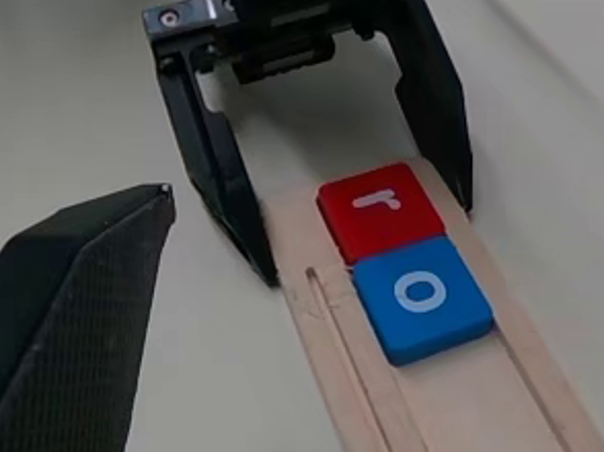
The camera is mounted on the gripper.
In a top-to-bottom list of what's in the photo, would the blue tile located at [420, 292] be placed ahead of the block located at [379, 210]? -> no
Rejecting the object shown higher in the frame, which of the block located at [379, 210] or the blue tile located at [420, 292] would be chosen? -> the blue tile
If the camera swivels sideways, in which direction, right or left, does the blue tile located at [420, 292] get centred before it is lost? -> right
